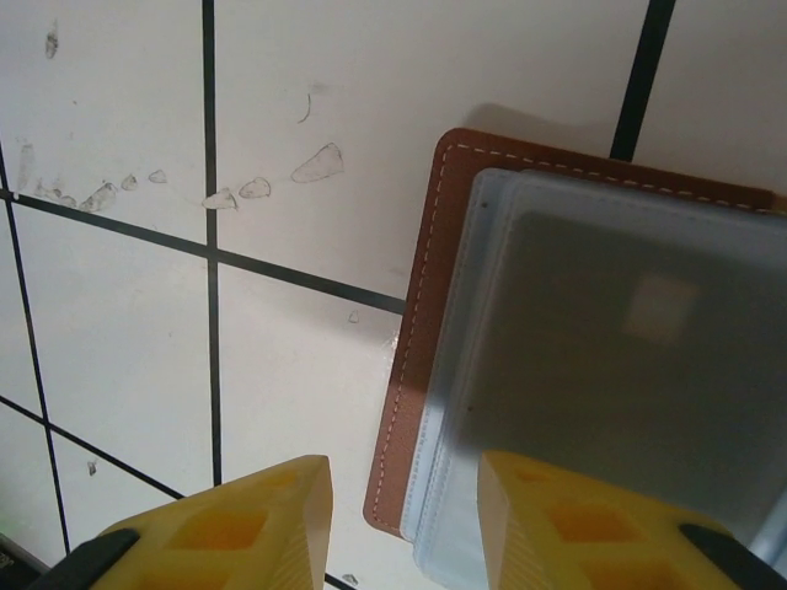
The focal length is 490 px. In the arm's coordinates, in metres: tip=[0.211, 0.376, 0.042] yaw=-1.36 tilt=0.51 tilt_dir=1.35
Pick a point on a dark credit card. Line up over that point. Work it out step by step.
Dark credit card: pixel (615, 369)
Spot straight below the gripper: (435, 440)
Gap right in the image ≈ 0.034 m
Gap up in the image ≈ 0.023 m
Image right, in the arm's axes = (cos(yaw), sin(yaw)) = (cos(-1.36), sin(-1.36)) = (0.209, -0.978)
Image up, in the arm's axes = (-sin(yaw), cos(yaw)) = (0.978, 0.209)
Move = gap right * image right + gap up * image up = 0.034 * (0.209, -0.978) + 0.023 * (0.978, 0.209) = (0.030, -0.028) m
Target = tip + move = (0.211, 0.376) + (0.030, -0.028) = (0.241, 0.348) m
Distance to move = sqrt(0.030^2 + (-0.028)^2) = 0.041 m
Already lined up (within 0.02 m)? 0.041 >= 0.02, so no
